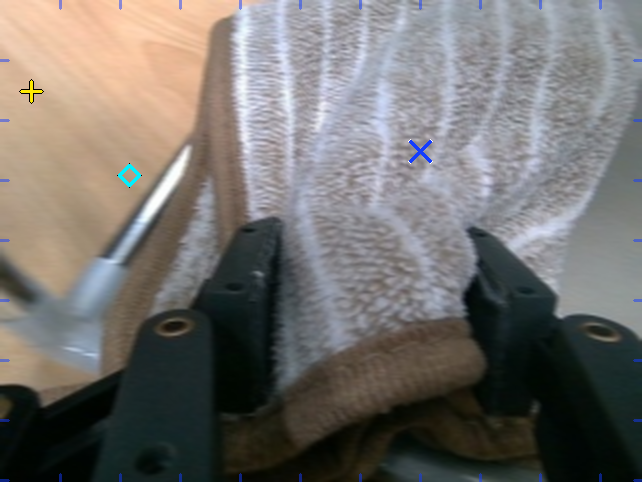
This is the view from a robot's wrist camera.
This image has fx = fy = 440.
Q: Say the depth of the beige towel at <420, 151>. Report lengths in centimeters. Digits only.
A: 9.8
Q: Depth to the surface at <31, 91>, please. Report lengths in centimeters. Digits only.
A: 17.2
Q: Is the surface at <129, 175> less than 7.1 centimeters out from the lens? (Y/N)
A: N
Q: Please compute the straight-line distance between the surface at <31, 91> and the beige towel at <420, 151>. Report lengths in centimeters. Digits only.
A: 16.1
